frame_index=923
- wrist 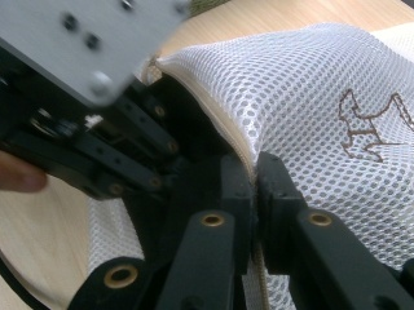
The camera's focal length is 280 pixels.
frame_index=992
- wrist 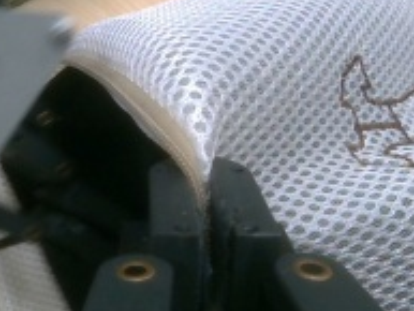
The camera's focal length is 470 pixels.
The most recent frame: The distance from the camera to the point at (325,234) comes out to 14.0 centimeters.
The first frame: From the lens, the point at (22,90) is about 11.2 centimeters away.
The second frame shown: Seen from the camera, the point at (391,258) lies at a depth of 14.5 centimeters.
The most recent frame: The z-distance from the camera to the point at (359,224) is 14.4 centimeters.
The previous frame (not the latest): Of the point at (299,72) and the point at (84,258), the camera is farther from the point at (84,258).
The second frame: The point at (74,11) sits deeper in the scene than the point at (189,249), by 25.4 centimeters.
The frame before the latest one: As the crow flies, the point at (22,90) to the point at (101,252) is 13.4 centimeters.
